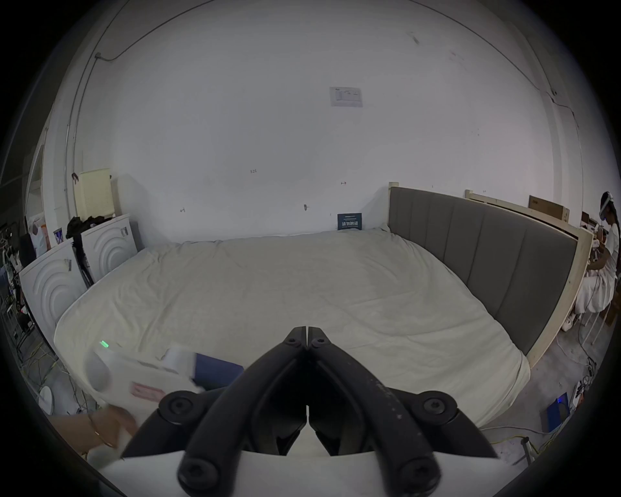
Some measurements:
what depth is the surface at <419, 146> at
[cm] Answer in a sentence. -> The distance between the lens and the surface at <419, 146> is 110.1 cm.
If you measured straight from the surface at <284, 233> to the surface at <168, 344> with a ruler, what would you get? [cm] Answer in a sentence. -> A straight line from the surface at <284, 233> to the surface at <168, 344> would be 104.6 cm long.
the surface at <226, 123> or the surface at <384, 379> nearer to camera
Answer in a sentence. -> Depth-wise, of the surface at <226, 123> and the surface at <384, 379>, the nearer is the surface at <384, 379>.
